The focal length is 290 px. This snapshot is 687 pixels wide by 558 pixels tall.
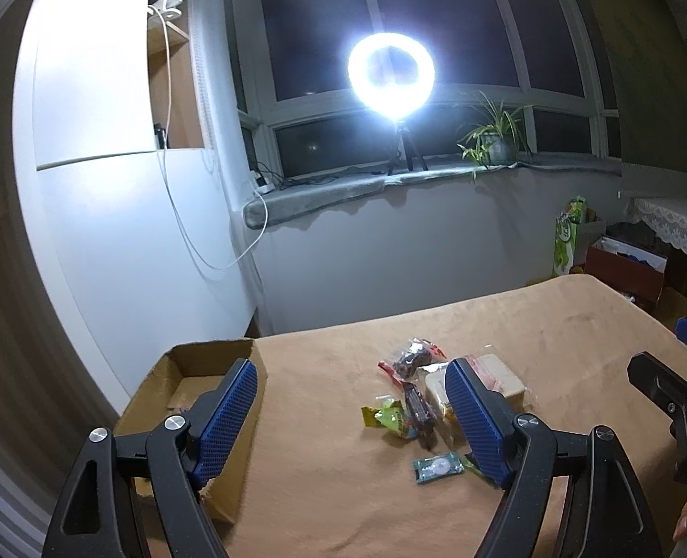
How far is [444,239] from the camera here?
87.9cm

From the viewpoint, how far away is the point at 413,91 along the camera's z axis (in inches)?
29.99

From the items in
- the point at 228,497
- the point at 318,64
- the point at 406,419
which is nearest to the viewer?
the point at 228,497

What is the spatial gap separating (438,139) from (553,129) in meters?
0.89

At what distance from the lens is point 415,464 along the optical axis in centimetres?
23.9

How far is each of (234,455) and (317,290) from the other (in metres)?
0.69

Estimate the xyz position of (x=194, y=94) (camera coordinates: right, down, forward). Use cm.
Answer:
(-43.7, -53.8, 65.4)

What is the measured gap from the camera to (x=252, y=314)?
35.30 inches

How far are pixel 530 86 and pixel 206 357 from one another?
2.12m

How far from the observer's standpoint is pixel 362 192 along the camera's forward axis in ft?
2.68

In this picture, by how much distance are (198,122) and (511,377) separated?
3.043 feet

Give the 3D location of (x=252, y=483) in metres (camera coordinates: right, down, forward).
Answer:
(-0.098, 0.217, 0.247)

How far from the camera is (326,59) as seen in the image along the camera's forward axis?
1.25 m

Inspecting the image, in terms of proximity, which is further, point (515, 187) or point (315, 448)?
point (515, 187)

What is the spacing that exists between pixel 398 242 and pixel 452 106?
1082 mm

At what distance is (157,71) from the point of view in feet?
1.97

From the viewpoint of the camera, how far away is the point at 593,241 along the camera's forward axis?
2.546ft

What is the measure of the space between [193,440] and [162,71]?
1.01 m

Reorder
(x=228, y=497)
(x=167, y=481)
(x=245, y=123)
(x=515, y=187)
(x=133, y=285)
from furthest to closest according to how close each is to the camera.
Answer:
(x=245, y=123), (x=515, y=187), (x=133, y=285), (x=228, y=497), (x=167, y=481)

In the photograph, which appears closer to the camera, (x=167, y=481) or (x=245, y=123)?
(x=167, y=481)

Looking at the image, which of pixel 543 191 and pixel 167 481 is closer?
pixel 167 481

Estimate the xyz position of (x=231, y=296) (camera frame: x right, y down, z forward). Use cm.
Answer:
(-30.3, 4.8, 75.9)

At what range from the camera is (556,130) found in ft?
4.56
